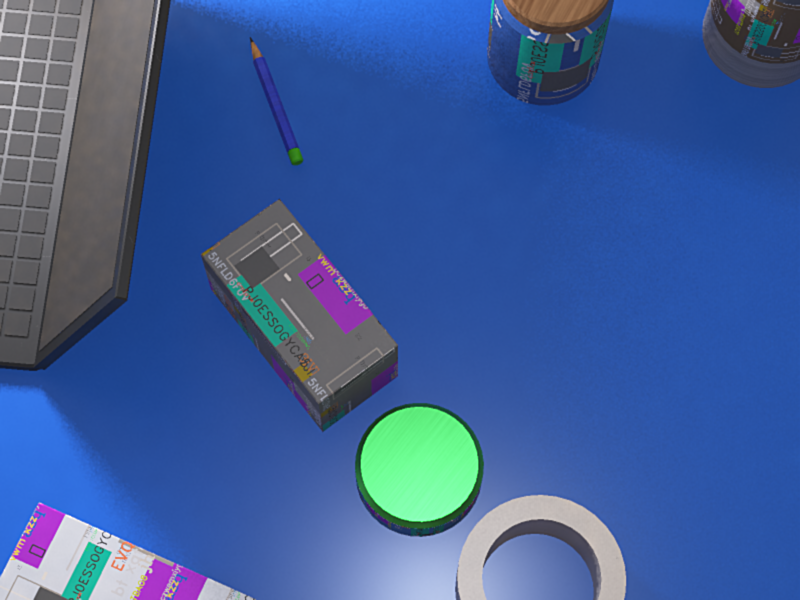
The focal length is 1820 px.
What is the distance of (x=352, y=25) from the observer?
52.63 inches

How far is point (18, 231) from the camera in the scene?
50.05 inches

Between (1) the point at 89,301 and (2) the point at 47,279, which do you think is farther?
(2) the point at 47,279

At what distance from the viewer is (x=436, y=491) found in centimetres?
118.9

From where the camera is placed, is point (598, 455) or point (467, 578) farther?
point (598, 455)

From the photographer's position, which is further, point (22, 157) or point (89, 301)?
point (22, 157)

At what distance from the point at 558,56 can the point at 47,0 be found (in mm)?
380

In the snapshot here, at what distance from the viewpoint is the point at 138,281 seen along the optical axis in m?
1.272

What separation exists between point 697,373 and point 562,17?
26.1 cm

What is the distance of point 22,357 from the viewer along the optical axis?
1.242 metres

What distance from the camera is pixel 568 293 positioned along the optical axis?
127.0 cm

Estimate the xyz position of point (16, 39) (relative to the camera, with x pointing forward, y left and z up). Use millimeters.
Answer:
(1318, 278, 189)

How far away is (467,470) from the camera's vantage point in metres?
1.194

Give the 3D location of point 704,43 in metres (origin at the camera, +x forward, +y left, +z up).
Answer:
(1.331, -0.223, 0.188)

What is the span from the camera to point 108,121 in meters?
1.193

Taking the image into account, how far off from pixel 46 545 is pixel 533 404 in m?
0.339

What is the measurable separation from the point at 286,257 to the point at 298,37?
0.211m
